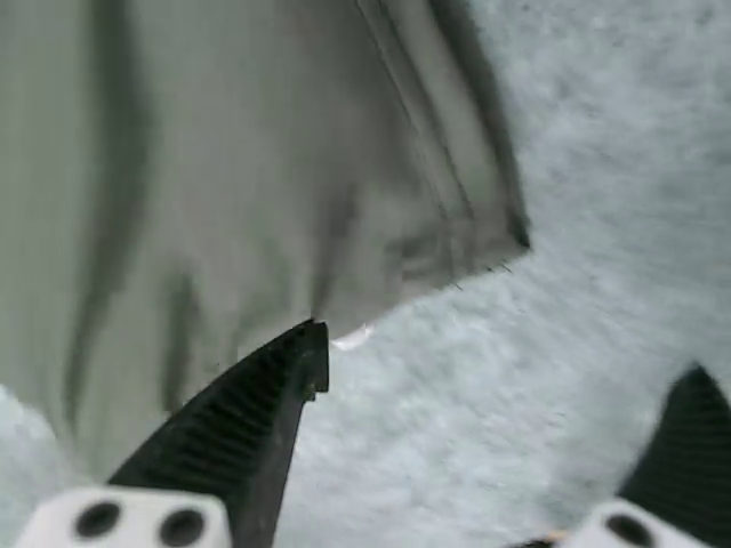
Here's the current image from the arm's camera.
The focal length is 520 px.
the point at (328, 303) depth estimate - 17.8 centimeters
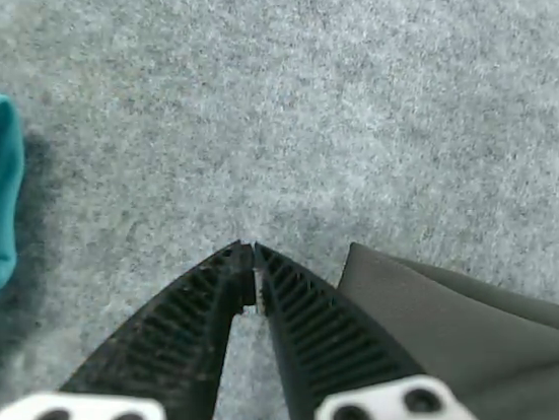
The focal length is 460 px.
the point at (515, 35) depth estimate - 18.4 centimeters
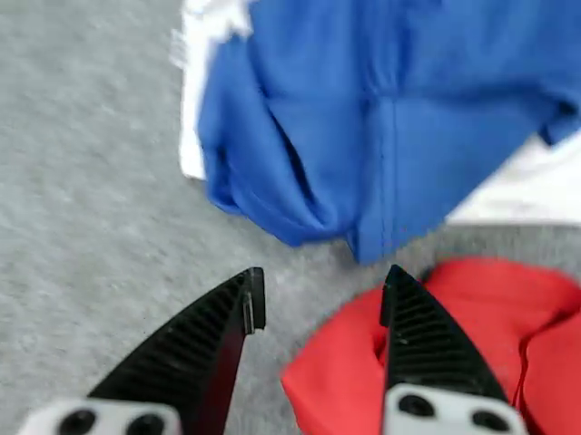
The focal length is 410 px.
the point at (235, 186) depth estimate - 17.8 centimeters
